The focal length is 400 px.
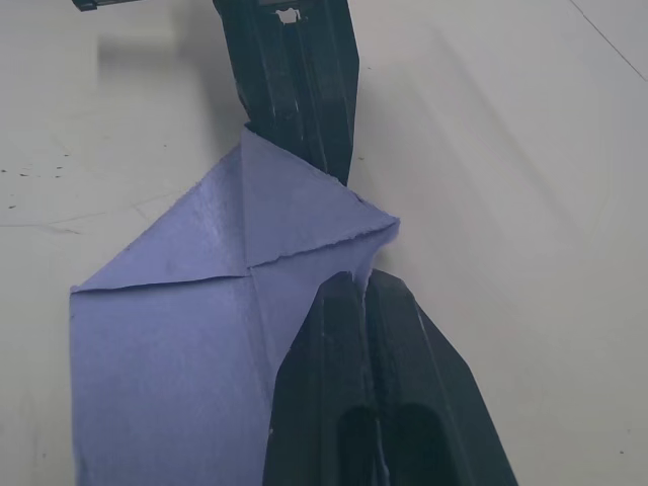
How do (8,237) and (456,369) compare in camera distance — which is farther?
(8,237)

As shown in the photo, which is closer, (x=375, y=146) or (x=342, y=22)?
(x=342, y=22)

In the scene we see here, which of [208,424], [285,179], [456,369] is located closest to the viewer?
[456,369]

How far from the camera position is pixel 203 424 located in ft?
0.281

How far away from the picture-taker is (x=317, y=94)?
107mm

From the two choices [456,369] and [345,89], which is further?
[345,89]

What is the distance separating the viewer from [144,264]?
100 mm

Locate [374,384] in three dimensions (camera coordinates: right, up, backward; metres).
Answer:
(0.008, -0.023, -0.063)

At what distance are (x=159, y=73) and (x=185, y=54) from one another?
0.015 meters

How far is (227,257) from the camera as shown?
10.6 cm

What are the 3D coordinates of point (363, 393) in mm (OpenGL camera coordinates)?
(6, -23, -60)

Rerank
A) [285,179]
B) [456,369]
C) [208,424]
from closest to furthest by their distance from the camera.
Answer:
[456,369], [208,424], [285,179]

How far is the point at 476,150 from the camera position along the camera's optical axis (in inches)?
6.36

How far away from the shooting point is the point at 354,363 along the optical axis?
0.210ft

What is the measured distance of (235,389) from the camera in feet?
0.299

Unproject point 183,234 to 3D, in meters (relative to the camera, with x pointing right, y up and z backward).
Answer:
(-0.038, 0.002, -0.107)

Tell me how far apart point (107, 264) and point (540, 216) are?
0.147 m

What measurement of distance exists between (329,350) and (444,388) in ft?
0.063

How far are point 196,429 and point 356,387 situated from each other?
0.147 ft

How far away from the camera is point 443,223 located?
133 millimetres

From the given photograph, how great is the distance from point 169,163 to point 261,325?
0.193 ft

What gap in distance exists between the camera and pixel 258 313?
10.0cm

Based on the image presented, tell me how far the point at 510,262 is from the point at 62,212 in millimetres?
136
